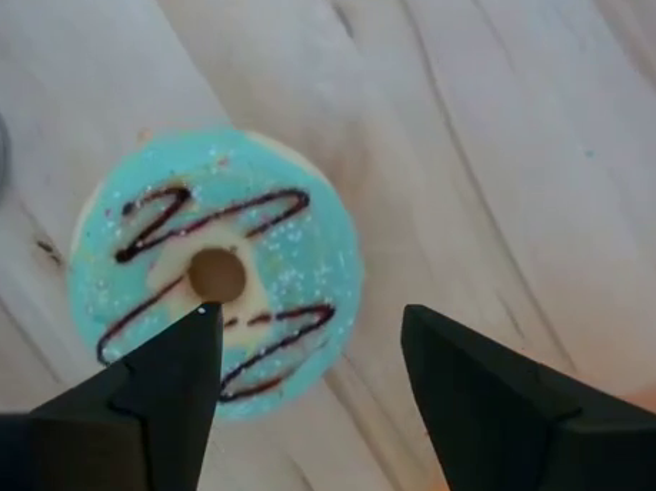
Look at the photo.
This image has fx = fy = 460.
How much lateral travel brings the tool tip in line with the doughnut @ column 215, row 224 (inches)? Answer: left by 1.0 inches
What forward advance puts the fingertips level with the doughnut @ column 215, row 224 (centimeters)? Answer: 2.3 centimeters
